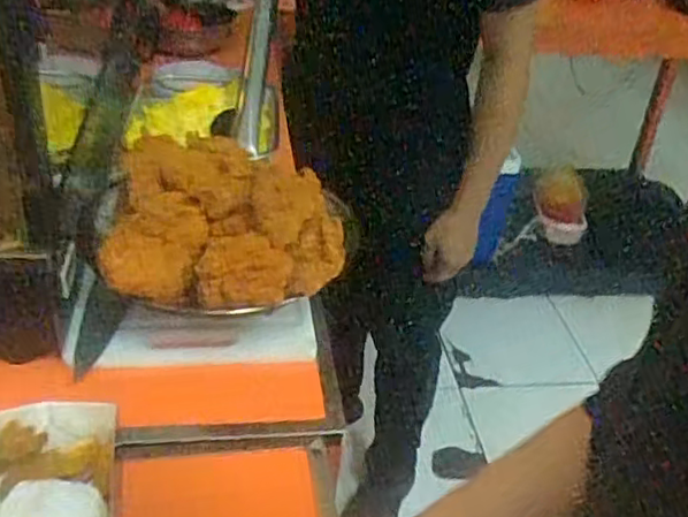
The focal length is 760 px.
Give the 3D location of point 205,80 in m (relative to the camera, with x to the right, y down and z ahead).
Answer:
(-0.215, -0.277, 1.186)

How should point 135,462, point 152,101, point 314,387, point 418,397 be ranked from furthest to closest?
point 152,101, point 314,387, point 418,397, point 135,462

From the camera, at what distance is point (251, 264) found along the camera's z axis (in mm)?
695

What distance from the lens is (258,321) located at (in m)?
0.783

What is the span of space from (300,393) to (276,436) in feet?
0.424

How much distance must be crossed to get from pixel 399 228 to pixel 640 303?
10.69 inches

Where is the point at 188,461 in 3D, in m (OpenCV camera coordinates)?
(-0.138, 0.179, 0.676)

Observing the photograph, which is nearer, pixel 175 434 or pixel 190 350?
pixel 175 434

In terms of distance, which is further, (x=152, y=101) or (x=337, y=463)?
(x=152, y=101)

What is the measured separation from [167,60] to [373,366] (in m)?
0.614

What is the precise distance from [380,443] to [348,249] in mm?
186

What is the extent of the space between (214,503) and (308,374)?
7.07 inches

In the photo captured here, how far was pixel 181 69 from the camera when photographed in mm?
1139

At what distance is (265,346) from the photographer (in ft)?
2.610

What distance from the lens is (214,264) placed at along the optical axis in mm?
692

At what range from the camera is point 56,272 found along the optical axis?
727mm

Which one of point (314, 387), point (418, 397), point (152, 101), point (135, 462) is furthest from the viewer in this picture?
point (152, 101)

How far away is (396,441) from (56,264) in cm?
36.2

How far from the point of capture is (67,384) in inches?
29.96

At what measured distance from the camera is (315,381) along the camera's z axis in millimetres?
821

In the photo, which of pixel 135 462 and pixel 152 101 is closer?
pixel 135 462

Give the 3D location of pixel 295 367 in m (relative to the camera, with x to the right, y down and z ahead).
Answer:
(-0.052, 0.116, 0.808)

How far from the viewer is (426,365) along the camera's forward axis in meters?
0.749
